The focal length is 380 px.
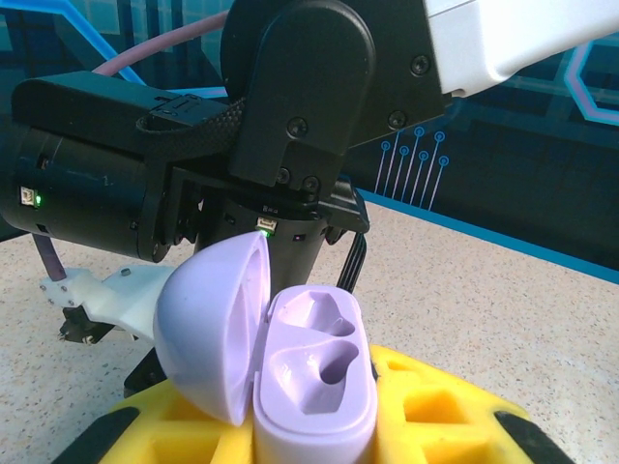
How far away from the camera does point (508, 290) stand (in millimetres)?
477

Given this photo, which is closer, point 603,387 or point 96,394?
point 96,394

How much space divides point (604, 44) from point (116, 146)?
63.3 cm

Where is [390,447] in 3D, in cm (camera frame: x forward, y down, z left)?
(5.4, 3.1, -1.2)

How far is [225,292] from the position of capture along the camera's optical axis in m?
0.060

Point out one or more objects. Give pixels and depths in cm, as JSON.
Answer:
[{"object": "lilac charging case", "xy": [314, 387], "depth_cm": 6.6}]

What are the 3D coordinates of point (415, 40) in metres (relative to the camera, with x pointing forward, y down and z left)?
(0.109, -0.056, -0.031)

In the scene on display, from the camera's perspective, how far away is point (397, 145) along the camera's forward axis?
695 millimetres

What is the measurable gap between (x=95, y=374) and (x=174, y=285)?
295mm

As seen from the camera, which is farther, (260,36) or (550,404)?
(550,404)

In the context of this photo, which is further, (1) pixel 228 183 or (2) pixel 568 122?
(2) pixel 568 122

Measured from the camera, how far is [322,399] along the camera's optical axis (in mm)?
64

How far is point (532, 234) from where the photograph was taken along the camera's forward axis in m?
0.625

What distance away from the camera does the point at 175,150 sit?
128 mm

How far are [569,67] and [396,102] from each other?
568 mm

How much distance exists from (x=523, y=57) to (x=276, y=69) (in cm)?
8.1

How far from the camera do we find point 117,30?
48.4 centimetres

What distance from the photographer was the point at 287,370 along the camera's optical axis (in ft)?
0.219
